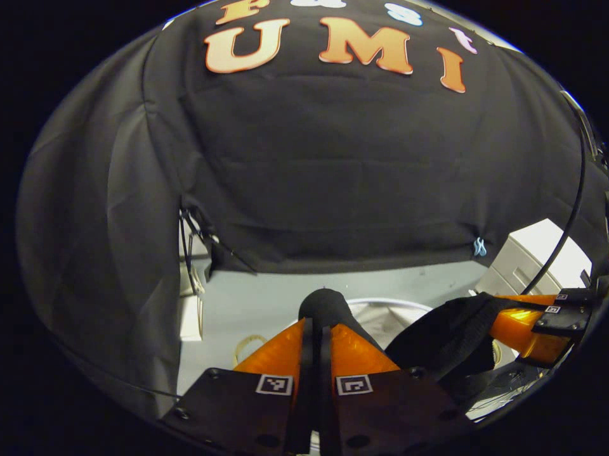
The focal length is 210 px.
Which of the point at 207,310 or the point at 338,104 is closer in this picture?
the point at 338,104

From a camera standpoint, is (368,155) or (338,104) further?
(368,155)

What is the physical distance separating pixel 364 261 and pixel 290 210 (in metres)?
0.534

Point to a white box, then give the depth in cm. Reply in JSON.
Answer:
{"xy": [189, 316], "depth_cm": 77.9}

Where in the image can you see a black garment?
(451, 332)

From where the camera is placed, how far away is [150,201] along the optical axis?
585mm

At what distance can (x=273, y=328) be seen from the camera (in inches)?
31.77

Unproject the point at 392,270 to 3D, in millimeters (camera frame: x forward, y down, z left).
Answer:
(1086, 281, -513)

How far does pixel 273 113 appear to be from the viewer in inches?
22.41

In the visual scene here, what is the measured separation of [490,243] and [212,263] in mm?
1728

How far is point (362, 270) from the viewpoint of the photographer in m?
1.067

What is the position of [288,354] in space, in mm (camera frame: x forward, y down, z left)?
(89, 77, 10)

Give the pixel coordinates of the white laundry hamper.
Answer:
(381, 310)

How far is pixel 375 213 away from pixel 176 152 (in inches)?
34.79

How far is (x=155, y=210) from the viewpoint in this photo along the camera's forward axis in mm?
612

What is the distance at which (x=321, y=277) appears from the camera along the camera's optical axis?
1057 mm

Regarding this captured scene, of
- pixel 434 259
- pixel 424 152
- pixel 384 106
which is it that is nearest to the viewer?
pixel 384 106

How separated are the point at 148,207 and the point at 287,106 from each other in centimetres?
62.9

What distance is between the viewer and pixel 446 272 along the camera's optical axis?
1.042 meters

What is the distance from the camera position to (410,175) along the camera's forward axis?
711 millimetres
